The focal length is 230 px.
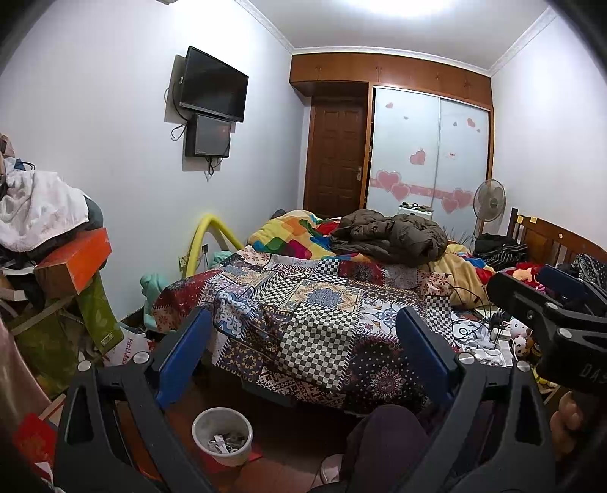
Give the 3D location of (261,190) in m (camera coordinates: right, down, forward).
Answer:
(-0.448, -0.560, 2.369)

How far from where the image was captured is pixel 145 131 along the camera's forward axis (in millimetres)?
951

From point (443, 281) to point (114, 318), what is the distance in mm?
1242

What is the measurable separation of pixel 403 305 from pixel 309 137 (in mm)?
3014

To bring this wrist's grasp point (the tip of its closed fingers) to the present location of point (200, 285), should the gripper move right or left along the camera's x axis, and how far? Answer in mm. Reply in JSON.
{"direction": "left", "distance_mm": 344}

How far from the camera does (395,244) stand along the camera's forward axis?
934mm

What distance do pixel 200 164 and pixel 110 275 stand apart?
0.968 m

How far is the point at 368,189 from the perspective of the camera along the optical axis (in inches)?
99.82

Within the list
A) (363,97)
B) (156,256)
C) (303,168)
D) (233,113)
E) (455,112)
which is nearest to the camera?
(156,256)

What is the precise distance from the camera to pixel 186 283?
71.4 centimetres

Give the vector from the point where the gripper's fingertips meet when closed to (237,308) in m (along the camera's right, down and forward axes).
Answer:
(-0.196, 0.155, 0.517)

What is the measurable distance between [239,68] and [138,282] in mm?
1828

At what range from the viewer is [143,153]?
0.989 meters

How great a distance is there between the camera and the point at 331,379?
0.552 m

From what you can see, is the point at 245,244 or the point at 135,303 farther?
the point at 245,244

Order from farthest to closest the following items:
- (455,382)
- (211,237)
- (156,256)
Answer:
1. (211,237)
2. (156,256)
3. (455,382)

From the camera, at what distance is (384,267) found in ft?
3.205

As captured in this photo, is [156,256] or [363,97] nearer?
[156,256]

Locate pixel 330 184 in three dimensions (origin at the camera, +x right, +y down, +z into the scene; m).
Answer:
(0.377, -0.869, 3.269)

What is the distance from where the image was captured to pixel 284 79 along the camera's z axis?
2287 millimetres

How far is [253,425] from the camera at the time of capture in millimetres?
676

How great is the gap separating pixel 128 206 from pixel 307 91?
279.1cm

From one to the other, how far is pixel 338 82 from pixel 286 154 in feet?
3.747

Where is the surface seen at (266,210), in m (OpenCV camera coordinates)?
(-0.419, -0.377, 2.566)

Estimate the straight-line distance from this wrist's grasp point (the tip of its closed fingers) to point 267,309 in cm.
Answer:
60.4

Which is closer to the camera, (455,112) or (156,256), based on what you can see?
(156,256)

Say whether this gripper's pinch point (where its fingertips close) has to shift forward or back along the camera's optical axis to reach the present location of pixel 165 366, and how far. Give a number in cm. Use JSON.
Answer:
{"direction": "back", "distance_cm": 5.4}
